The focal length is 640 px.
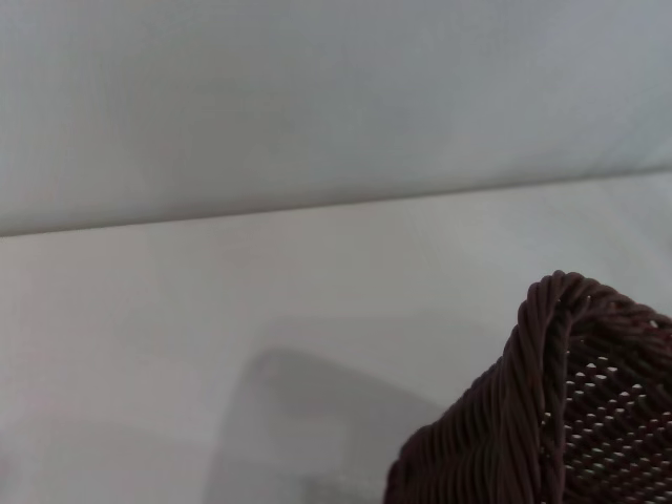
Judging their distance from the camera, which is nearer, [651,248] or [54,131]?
[54,131]

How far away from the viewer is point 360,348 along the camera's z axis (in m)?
0.377

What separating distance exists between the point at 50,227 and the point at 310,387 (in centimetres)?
16.3

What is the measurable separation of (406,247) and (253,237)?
117 millimetres

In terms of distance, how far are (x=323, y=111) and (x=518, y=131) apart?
194mm

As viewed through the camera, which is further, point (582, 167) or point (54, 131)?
point (582, 167)

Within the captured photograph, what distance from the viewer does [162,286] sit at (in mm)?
343

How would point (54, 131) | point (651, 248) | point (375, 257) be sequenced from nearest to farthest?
point (54, 131), point (375, 257), point (651, 248)

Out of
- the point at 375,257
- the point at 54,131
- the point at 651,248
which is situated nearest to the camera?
the point at 54,131

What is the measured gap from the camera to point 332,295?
393mm

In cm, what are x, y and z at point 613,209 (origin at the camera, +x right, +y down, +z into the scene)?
(27.4, -4.4, 62.2)

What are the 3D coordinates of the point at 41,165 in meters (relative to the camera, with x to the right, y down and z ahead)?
(-0.138, -0.043, 0.311)

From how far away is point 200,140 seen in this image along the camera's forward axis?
13.57 inches

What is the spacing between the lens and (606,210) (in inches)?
24.16

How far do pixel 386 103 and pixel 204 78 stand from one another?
124 millimetres

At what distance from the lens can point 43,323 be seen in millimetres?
302

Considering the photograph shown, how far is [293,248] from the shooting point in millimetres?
403

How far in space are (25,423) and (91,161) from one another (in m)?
0.129

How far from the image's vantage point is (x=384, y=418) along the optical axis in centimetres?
35.3

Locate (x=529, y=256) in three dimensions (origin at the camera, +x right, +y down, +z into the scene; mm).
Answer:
(160, 2, 511)

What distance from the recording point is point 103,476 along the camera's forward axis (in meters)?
0.273

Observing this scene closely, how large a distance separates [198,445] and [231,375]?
4.1 centimetres

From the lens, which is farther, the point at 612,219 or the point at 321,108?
the point at 612,219
